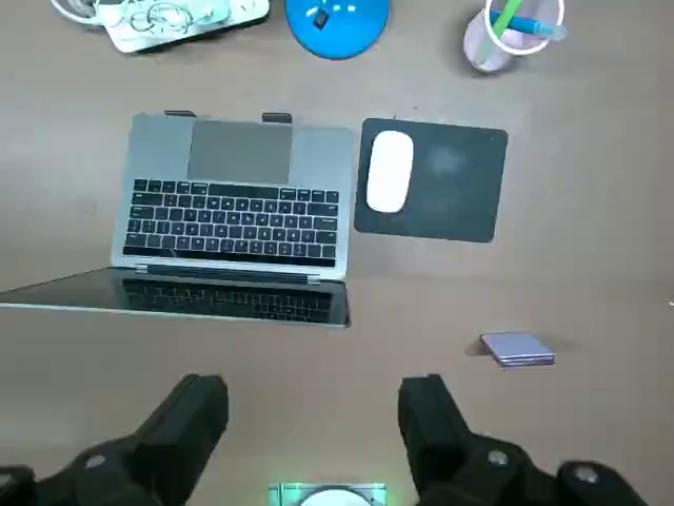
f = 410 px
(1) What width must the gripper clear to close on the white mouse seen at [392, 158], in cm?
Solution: 5.7 cm.
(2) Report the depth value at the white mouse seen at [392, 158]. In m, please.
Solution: 0.561 m.
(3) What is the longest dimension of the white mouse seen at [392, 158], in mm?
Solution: 111 mm.
